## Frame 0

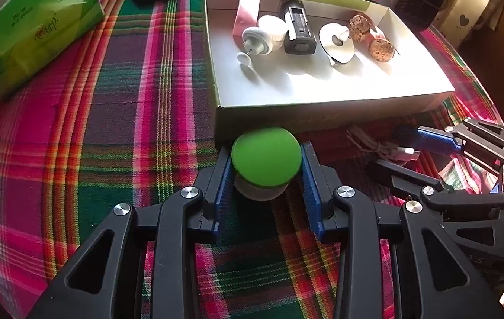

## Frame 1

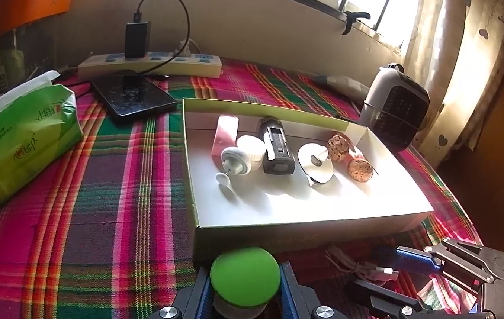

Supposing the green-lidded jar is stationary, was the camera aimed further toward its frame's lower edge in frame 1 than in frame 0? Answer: no
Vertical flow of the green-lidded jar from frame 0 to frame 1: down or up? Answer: down
